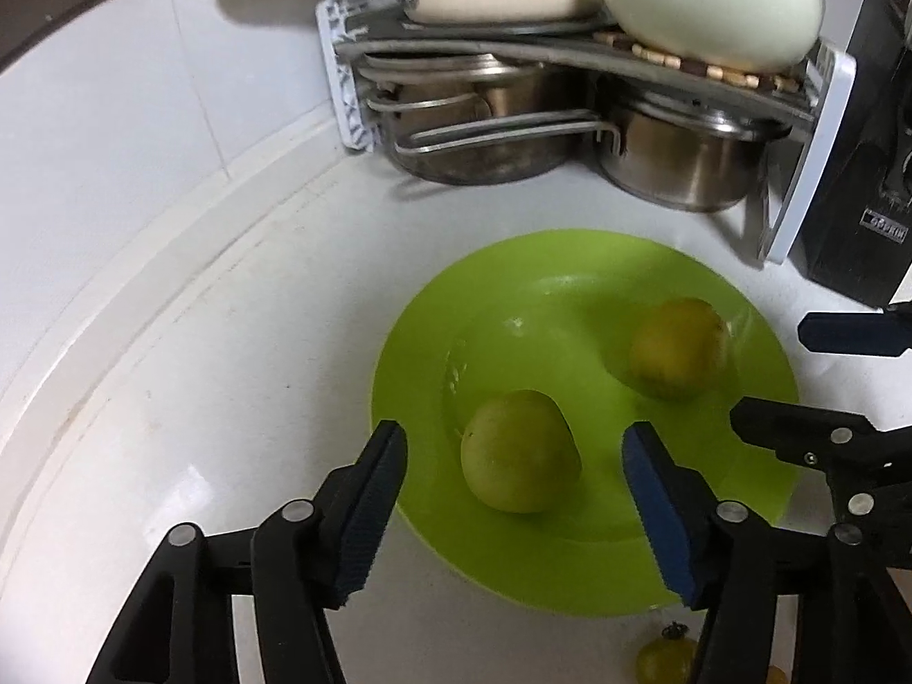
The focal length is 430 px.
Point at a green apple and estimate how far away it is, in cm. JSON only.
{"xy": [521, 460], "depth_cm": 14.7}
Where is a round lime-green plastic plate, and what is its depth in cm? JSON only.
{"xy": [544, 310], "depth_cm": 24.8}
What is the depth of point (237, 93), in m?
0.265
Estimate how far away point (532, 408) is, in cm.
15.6
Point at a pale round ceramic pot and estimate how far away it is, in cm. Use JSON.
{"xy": [744, 13], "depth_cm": 16.2}
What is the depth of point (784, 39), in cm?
17.0
